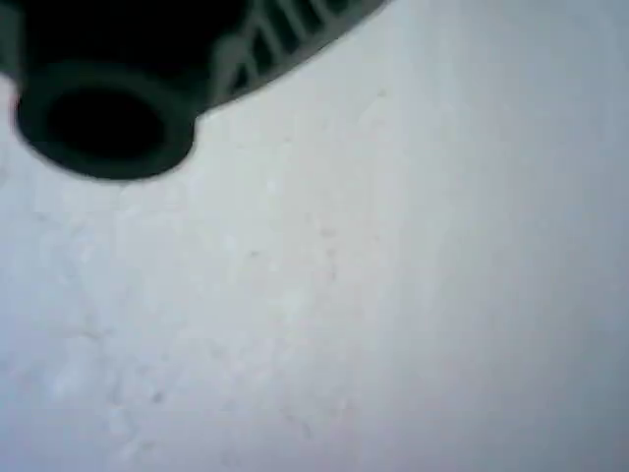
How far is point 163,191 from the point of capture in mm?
244

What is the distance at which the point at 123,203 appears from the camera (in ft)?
0.804

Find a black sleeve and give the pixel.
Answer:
(103, 123)
